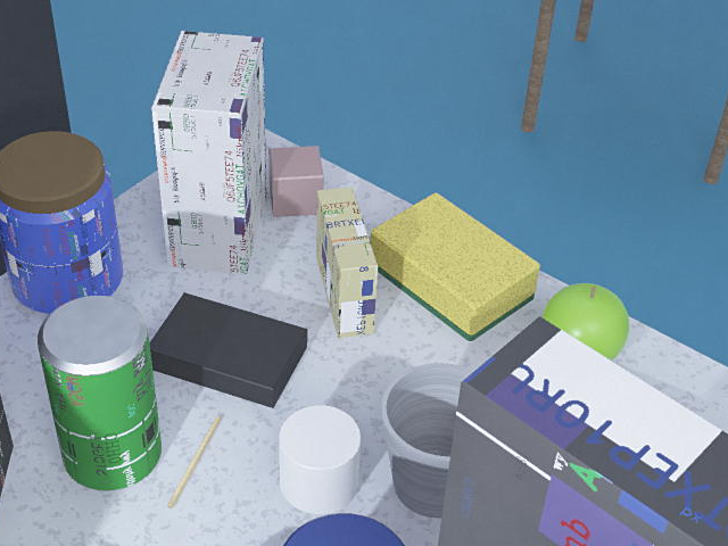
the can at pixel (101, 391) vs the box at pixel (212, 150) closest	the can
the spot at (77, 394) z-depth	28.2 in
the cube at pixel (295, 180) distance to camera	38.0 in
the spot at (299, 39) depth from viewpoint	107.8 in
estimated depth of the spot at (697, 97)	103.4 in
